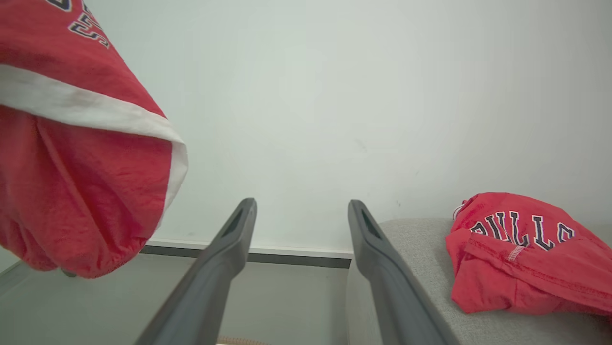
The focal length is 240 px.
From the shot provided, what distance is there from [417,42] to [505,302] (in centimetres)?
56.8

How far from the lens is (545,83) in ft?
1.785

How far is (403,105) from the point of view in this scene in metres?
0.600

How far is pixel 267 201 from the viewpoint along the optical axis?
0.750 meters

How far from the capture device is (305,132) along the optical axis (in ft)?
2.139

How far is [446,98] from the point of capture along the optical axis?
58.4cm

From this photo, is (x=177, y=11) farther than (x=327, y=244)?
No

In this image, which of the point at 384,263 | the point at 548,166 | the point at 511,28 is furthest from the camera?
the point at 548,166

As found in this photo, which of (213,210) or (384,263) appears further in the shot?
(213,210)

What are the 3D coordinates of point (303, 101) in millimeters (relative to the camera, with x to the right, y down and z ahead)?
(-4, -243, 619)

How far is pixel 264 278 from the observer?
791mm

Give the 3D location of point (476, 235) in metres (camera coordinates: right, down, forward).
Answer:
(0.218, 0.055, 0.288)

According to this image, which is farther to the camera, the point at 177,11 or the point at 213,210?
the point at 213,210

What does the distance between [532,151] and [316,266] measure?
0.742m

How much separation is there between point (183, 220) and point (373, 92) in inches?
28.73

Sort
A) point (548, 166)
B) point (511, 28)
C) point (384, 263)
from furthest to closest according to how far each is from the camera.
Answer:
point (548, 166)
point (511, 28)
point (384, 263)

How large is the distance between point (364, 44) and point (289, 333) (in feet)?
2.498

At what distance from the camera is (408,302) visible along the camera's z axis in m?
0.062

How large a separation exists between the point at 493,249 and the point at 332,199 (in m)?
0.486

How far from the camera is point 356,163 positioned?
0.675m

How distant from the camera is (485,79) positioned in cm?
55.6

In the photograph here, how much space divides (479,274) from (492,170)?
1.763 ft

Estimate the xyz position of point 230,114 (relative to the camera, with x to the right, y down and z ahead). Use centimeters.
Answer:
(-20.9, -21.9, 64.8)
